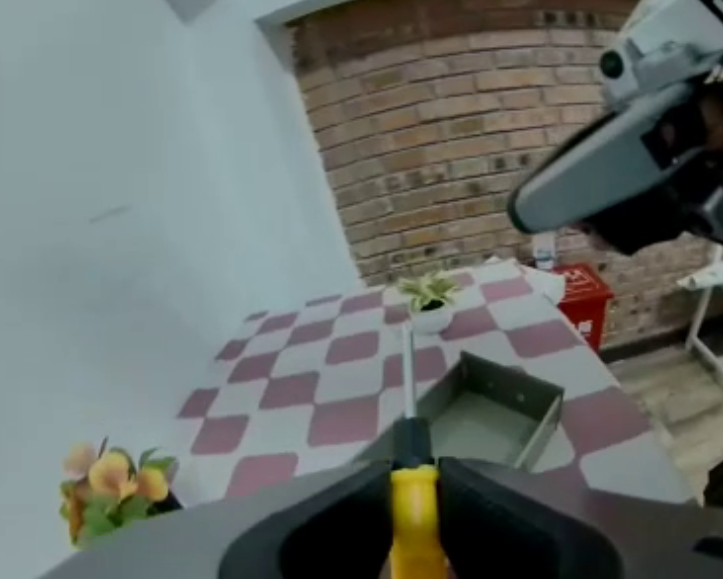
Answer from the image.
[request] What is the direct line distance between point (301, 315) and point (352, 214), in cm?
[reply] 41.8 cm
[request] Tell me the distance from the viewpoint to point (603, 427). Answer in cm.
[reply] 19.4 cm
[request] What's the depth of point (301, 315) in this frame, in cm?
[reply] 58.2 cm
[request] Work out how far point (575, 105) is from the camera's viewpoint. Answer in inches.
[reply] 26.1 in
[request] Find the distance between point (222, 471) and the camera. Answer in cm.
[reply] 29.4 cm
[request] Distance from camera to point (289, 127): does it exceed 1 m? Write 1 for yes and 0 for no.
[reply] 0
